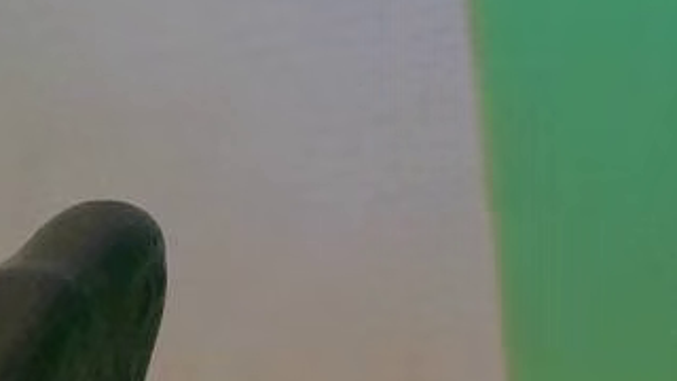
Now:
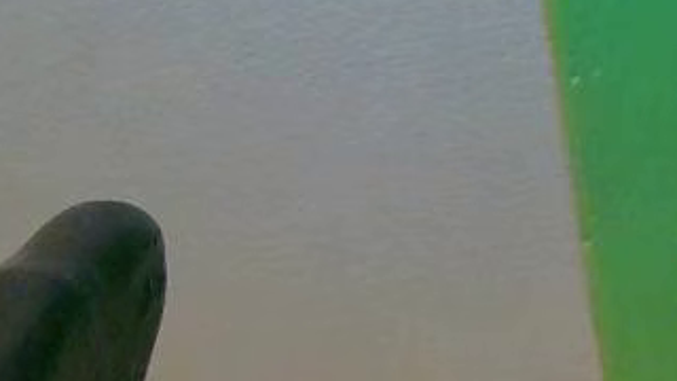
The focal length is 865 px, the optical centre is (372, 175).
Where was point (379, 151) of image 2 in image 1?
[335, 257]
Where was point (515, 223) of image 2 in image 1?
[457, 333]
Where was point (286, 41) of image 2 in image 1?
[256, 151]
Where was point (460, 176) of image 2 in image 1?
[408, 286]
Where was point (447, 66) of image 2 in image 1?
[402, 186]
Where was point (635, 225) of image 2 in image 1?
[568, 343]
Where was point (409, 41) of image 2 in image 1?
[369, 161]
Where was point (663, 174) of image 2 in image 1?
[594, 298]
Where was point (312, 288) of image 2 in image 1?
out of view
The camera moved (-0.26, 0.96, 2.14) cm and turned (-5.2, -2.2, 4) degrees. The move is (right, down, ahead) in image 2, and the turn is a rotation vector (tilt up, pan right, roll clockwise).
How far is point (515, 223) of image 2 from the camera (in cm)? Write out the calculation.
In image 1: (457, 333)
Lens distortion: small
Without the rotation = (457, 333) rotated by (5.2, 2.2, -4) degrees = (497, 246)
Parallax in y = 246 - 223 = 23 px
Pixels from centre = 246 - 175 = 71 px
Depth = (focal length * move down - pixels from centre * move ahead) / parallax = (865 * 0.96 - 71 * 2.14) / 23 = (830.4 - 151.94) / 23 = 678.46 / 23 = 29.5 cm
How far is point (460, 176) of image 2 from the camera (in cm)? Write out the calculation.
In image 1: (408, 286)
Lens distortion: small
Without the rotation = (408, 286) rotated by (5.2, 2.2, -4) degrees = (446, 203)
Parallax in y = 203 - 176 = 27 px
Pixels from centre = 203 - 175 = 28 px
Depth = (focal length * move down - pixels from centre * move ahead) / parallax = (865 * 0.96 - 28 * 2.14) / 27 = (830.4 - 59.92) / 27 = 770.48 / 27 = 28.5 cm
